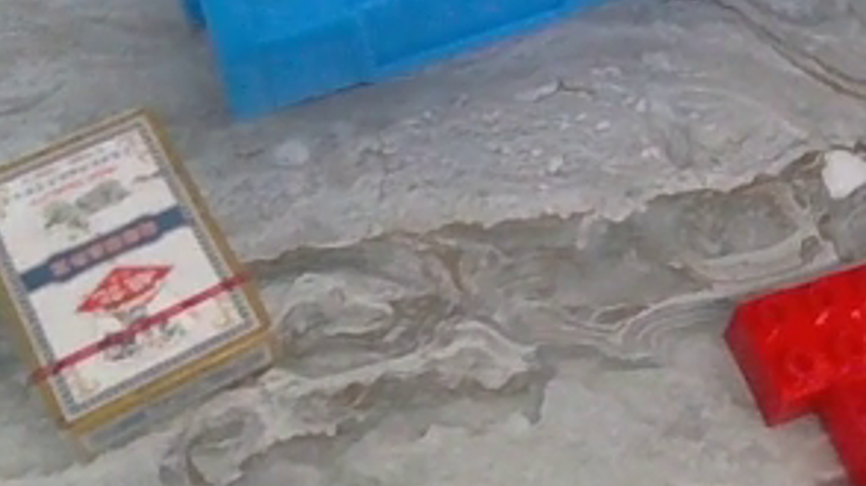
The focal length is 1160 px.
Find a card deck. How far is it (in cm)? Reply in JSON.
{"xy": [113, 272], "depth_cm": 31.5}
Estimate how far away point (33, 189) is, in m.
0.327
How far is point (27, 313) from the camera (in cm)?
30.6
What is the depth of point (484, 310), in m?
0.340
